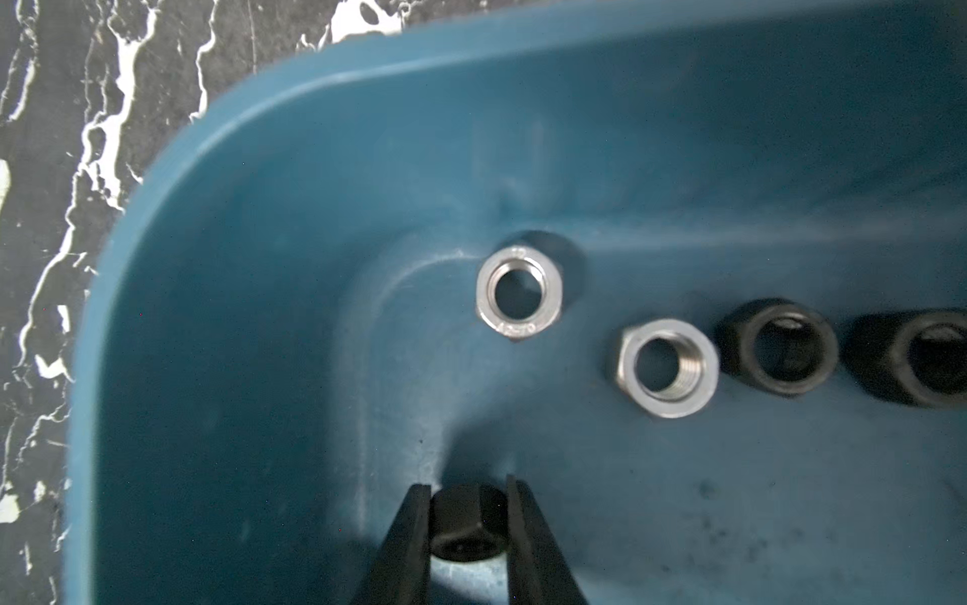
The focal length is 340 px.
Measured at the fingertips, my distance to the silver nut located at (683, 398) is 6 cm.
